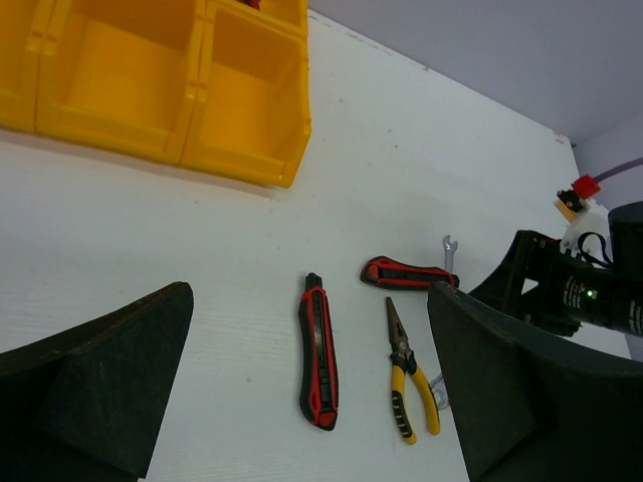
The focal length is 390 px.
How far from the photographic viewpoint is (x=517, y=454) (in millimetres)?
81

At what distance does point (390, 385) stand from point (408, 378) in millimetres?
28

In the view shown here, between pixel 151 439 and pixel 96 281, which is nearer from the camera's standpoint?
pixel 151 439

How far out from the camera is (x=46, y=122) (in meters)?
0.325

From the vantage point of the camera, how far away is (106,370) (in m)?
0.092

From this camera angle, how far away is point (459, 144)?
2.210ft

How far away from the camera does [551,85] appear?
0.756 metres

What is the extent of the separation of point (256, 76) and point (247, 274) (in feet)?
0.851

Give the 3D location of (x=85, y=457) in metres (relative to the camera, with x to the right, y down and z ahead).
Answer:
(-0.052, 0.046, 0.084)

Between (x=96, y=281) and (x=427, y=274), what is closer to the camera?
(x=96, y=281)

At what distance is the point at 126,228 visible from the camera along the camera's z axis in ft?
1.194

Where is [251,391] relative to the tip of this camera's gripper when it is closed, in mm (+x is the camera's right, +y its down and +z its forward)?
(-63, 121, 223)

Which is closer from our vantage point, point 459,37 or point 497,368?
point 497,368

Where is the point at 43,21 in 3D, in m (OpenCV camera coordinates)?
(-0.222, -0.178, 0.307)

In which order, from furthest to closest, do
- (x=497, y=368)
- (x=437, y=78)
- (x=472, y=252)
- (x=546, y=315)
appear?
(x=437, y=78), (x=472, y=252), (x=546, y=315), (x=497, y=368)

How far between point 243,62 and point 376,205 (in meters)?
0.244

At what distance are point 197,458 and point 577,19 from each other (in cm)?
80.8

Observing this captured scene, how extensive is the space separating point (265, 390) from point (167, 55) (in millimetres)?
382

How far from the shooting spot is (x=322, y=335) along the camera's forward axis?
407mm

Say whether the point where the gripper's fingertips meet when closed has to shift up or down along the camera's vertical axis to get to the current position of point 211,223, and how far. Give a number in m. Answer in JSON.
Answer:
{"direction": "up", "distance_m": 0.040}

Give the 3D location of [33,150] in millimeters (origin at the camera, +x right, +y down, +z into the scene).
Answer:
(-260, -86, 346)

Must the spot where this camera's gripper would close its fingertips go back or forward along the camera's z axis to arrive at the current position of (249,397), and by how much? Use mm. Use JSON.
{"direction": "forward", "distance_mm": 221}

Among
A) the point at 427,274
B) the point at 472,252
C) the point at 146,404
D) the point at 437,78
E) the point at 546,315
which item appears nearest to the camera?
the point at 146,404

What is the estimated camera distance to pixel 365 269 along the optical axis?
47.2 centimetres

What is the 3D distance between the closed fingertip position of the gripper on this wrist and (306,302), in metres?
0.269

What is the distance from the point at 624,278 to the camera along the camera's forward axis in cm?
33.0

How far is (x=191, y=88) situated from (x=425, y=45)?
18.66 inches
